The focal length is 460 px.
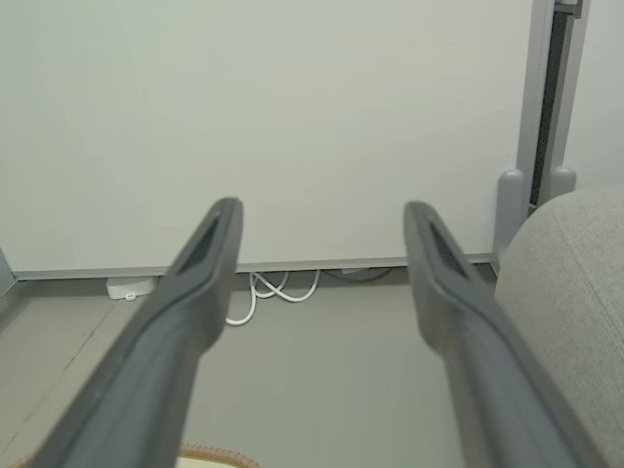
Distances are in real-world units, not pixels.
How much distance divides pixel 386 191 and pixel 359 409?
33.2cm

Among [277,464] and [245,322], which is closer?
[277,464]

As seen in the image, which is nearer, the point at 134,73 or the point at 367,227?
the point at 134,73

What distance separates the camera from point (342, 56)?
63.3 centimetres

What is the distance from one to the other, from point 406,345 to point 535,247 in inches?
14.60

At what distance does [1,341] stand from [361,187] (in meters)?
0.718

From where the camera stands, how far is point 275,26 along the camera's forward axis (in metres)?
0.618

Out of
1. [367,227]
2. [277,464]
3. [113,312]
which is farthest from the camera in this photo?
[113,312]

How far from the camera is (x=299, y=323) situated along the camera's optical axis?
0.824 meters

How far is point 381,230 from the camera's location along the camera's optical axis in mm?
787

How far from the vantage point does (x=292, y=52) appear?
25.03 inches

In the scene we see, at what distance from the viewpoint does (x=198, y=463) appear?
0.469m

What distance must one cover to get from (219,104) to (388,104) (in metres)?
0.255

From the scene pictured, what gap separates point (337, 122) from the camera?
688 millimetres

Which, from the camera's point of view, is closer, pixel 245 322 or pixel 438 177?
pixel 438 177

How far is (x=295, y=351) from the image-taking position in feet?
2.524

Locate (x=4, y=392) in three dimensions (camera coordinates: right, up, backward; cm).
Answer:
(-49.6, -25.6, -76.3)

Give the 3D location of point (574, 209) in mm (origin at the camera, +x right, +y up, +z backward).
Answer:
(249, 23, -424)

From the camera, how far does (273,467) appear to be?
23.99 inches

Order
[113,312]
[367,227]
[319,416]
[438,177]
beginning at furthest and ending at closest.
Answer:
1. [113,312]
2. [367,227]
3. [438,177]
4. [319,416]

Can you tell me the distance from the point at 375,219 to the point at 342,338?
0.208 metres

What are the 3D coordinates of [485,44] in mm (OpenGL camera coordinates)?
(241, 264, -606)

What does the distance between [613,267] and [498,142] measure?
0.385 meters
